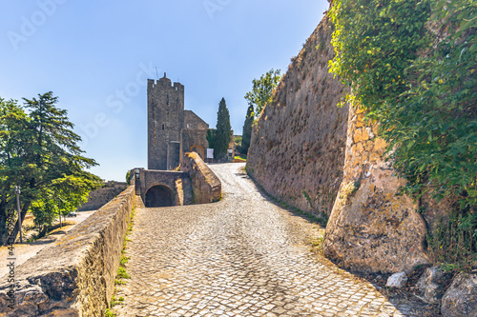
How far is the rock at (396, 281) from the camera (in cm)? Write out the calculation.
Edge pixels: (387, 280), (407, 280)
Real size ≈ 30.4 cm
Size in pixels = 407 - 387 = 20 px
Focal length ≈ 250 px
Depth = focal length · real size / size in pixels = 250 · 30.4 / 20 = 380.0 cm
